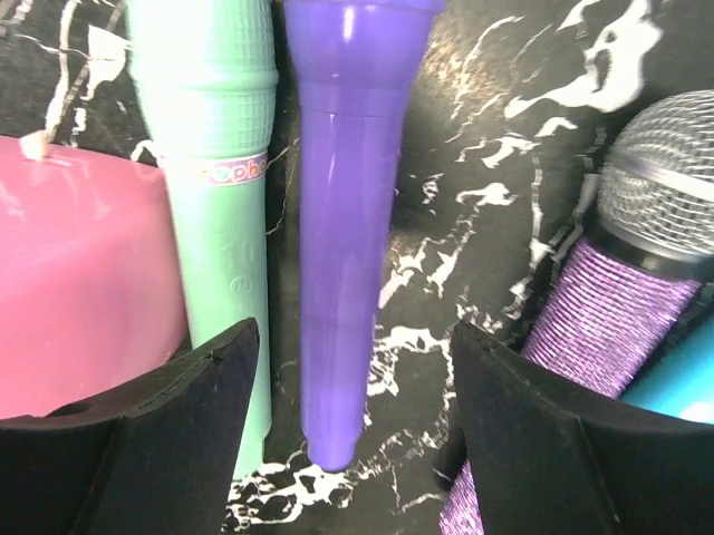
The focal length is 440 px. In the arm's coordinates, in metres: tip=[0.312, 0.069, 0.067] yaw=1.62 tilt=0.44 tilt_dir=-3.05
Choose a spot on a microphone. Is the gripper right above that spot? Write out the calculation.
Microphone: pixel (630, 275)
Where the gripper would land: (354, 302)
Error right in the picture ≈ 0.099 m
Error up in the picture ≈ 0.014 m
Picture right, in the arm's axes = (cos(yaw), sin(yaw)) = (cos(1.62), sin(1.62)) = (-0.049, 0.999)
Picture up, in the arm's axes = (-sin(yaw), cos(yaw)) = (-0.999, -0.049)
Move = error right · picture right + error up · picture up = 0.099 · (-0.049, 0.999) + 0.014 · (-0.999, -0.049) = (-0.019, 0.098) m
New position = tip + move = (0.312, 0.069) + (-0.019, 0.098) = (0.293, 0.167) m
Length of the move = √((-0.019)² + 0.098²) = 0.100 m
Lined up (within 0.02 m)? 0.100 ≥ 0.02, so no
